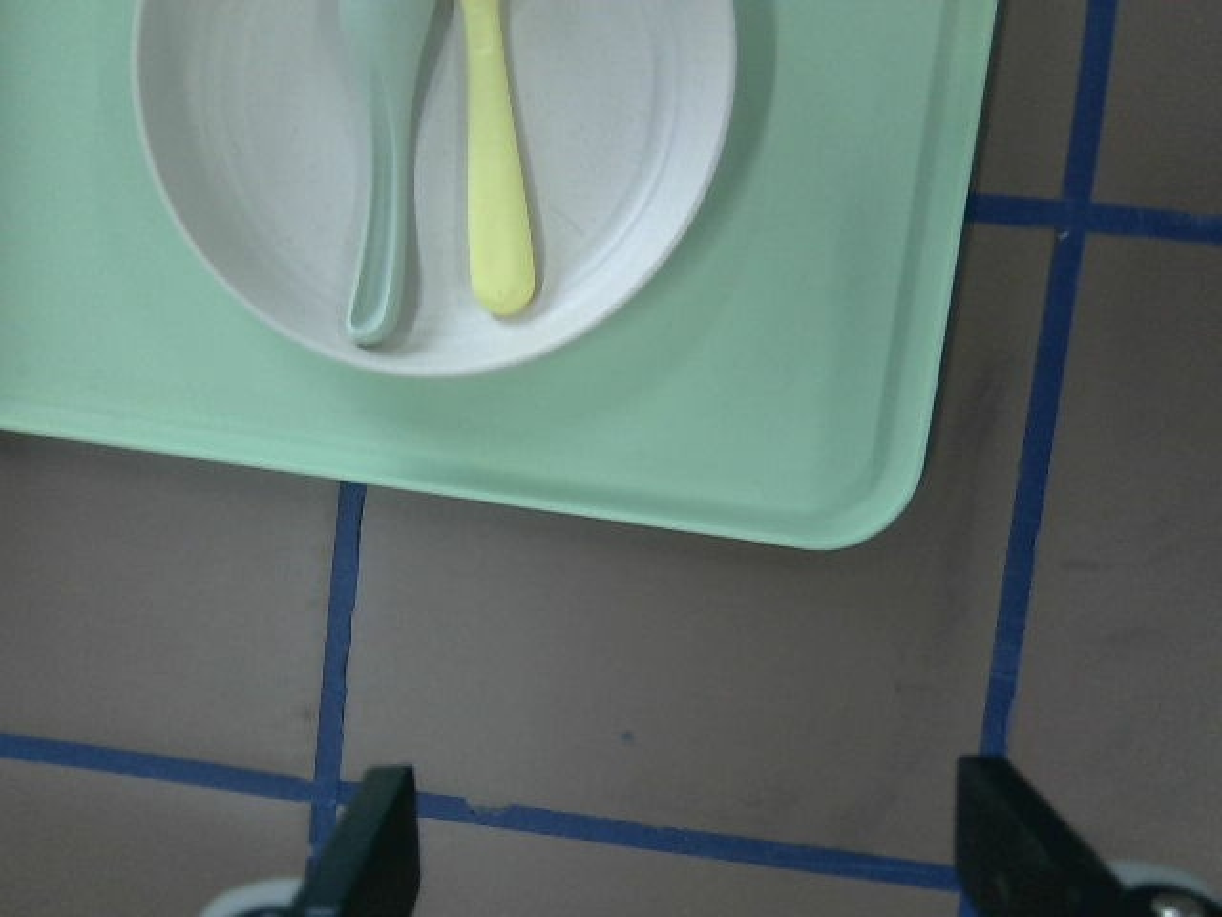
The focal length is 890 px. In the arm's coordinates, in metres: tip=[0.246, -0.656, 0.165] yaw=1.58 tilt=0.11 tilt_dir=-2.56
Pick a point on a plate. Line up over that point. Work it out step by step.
Plate: pixel (249, 100)
Where the gripper would land: (680, 617)
Offset right in the picture: about -0.146 m
Offset up in the picture: about 0.186 m
Picture right, in the arm's axes = (cos(yaw), sin(yaw)) = (cos(1.58), sin(1.58)) = (-0.009, 1.000)
Picture up, in the arm's axes = (-sin(yaw), cos(yaw)) = (-1.000, -0.009)
Move = offset right * picture right + offset up * picture up = -0.146 * (-0.009, 1.000) + 0.186 * (-1.000, -0.009) = (-0.185, -0.148) m
Goal = tip + move = (0.246, -0.656) + (-0.185, -0.148) = (0.061, -0.804) m
Length of the move = sqrt((-0.185)^2 + (-0.148)^2) = 0.237 m
Lined up to begin with (within 0.02 m)? 0.237 >= 0.02, so no
